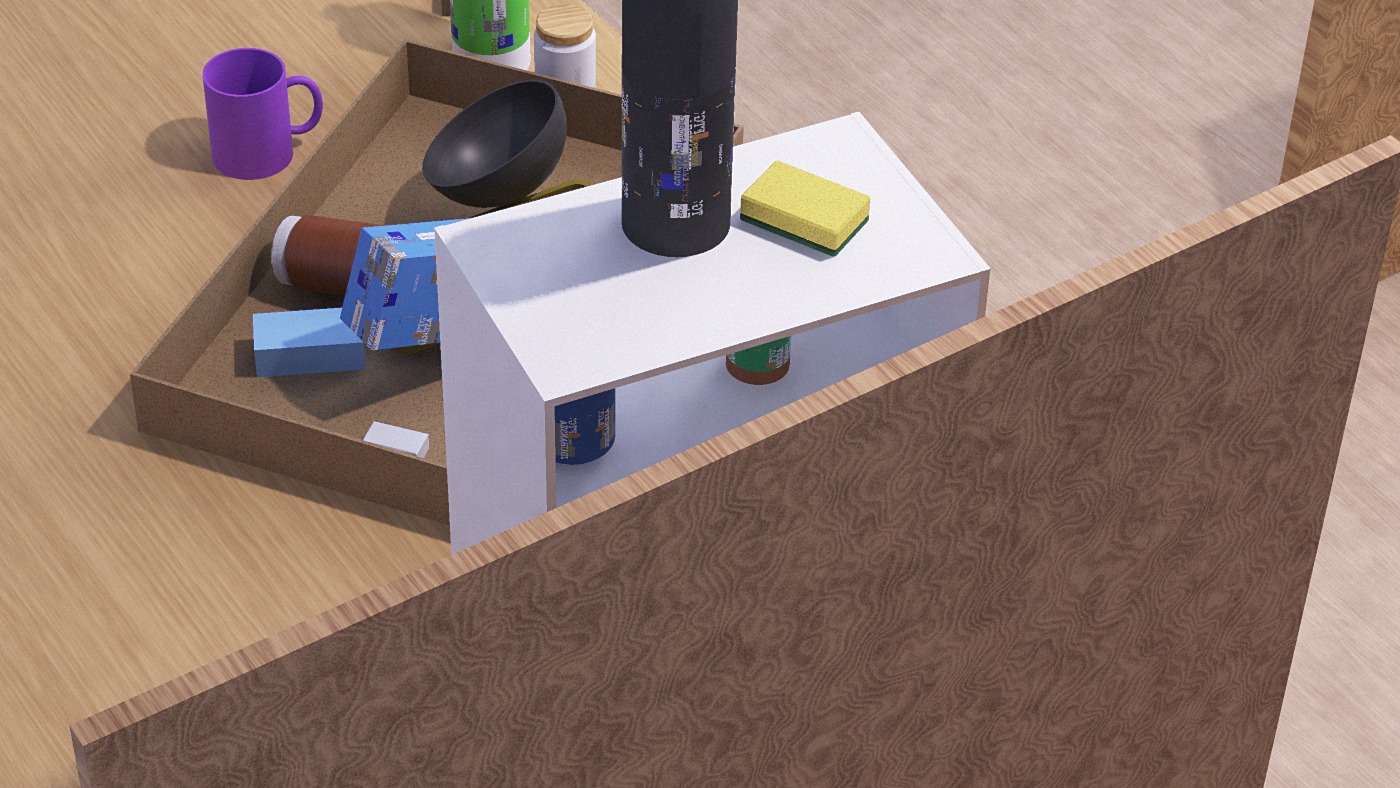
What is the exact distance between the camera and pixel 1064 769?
2.611m

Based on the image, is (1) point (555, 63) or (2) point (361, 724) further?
(1) point (555, 63)

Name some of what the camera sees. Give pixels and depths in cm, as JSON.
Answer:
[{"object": "mug", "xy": [252, 112], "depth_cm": 312.9}, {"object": "block", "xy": [305, 343], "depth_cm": 293.4}]

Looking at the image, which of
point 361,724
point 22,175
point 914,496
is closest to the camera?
point 361,724

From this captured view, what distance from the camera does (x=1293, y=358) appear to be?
2427 millimetres

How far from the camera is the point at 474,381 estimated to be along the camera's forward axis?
7.844 ft

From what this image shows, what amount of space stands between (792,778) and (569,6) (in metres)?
1.148

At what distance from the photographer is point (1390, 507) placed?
3.883 meters

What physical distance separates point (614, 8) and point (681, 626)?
265.7 centimetres

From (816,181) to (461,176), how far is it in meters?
0.805

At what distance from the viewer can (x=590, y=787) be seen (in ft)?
7.232

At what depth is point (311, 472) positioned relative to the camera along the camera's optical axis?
9.292 feet

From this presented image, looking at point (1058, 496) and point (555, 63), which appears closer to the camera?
point (1058, 496)

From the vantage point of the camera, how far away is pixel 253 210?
10.333 feet

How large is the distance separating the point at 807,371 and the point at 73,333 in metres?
0.885

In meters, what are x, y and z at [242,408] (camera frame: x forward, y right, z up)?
(2.811, -0.434, -0.014)

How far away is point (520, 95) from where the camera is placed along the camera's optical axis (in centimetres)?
311.4

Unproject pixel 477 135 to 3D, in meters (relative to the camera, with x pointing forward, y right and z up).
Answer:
(3.132, -0.235, 0.273)
